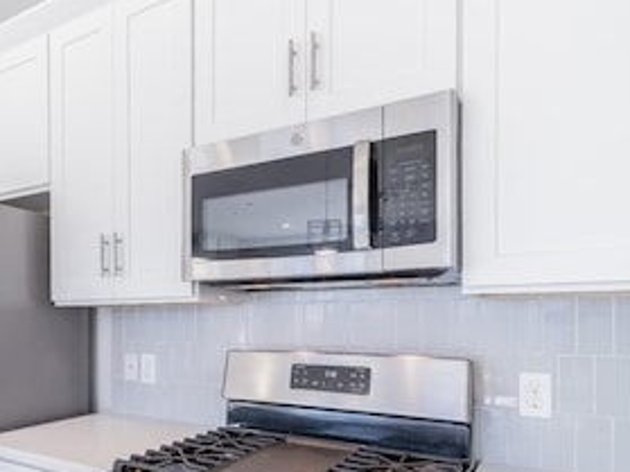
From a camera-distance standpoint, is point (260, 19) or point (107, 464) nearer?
point (107, 464)

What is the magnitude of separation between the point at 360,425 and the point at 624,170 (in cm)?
93

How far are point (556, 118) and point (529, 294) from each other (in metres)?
0.43

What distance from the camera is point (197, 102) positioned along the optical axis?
184cm

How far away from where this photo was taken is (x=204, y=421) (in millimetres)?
2050

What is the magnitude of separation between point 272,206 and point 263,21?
55 centimetres

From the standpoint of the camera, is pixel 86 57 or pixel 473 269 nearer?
pixel 473 269

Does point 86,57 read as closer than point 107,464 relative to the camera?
No

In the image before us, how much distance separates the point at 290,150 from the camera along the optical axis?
64.5 inches

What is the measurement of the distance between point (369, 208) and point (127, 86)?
1.03 m

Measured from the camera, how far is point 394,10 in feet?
5.22

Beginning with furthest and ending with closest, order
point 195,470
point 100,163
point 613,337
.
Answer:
point 100,163 > point 613,337 > point 195,470

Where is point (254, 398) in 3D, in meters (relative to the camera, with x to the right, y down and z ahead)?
(-0.21, 0.56, 1.86)

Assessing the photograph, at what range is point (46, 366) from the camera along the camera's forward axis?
2.05m

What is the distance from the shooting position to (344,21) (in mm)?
1644

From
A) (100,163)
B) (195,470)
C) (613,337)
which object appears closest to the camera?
(195,470)

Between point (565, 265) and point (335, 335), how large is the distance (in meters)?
0.75

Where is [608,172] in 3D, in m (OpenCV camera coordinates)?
(0.60, -0.12, 1.35)

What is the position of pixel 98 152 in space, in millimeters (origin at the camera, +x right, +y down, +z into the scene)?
(-799, -298, 2014)

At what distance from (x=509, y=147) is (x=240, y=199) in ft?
2.33

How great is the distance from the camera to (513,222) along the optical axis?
4.65ft

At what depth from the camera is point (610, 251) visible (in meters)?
1.33

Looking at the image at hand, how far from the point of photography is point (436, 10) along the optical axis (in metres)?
1.54
